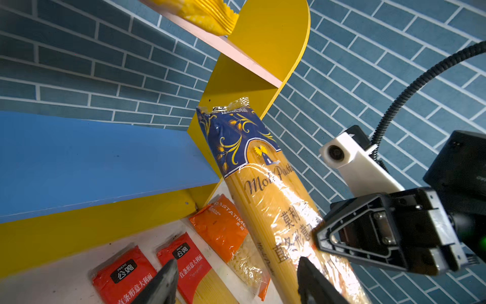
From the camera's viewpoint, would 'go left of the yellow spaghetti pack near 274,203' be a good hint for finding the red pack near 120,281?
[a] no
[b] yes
b

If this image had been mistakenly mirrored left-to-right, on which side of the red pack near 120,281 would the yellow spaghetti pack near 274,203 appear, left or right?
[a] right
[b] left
b

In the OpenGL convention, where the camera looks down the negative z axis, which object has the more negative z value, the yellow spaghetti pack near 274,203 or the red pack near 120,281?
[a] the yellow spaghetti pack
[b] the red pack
b

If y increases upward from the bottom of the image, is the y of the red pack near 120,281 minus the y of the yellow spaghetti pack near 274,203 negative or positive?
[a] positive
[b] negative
b

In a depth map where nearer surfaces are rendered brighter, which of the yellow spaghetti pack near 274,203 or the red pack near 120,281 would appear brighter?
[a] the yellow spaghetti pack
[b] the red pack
a

